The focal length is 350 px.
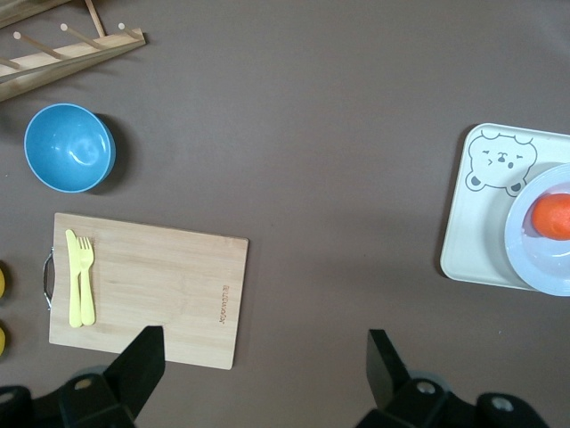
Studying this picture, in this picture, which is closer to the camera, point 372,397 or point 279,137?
point 279,137

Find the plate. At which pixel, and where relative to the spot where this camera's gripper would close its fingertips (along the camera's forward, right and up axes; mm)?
(525, 250), offset (425, 421, 7)

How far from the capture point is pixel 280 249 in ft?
1.955

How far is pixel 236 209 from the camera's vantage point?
0.587 meters

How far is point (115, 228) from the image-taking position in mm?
581

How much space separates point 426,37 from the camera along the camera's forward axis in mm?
548

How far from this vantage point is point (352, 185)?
0.581 metres

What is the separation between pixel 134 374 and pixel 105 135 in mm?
524

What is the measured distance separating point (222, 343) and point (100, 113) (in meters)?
0.442

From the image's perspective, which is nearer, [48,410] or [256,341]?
[48,410]

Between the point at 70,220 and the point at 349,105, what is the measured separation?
0.505m

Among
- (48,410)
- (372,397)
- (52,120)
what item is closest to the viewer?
(48,410)

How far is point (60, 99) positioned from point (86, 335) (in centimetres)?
40.9

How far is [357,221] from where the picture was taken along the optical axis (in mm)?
589

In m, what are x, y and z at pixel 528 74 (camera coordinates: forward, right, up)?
(0.555, 0.391, 0.232)

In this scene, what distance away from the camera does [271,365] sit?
623mm

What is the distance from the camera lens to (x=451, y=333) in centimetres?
61.1

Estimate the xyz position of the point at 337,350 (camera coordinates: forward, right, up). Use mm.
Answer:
(619, 90, -239)
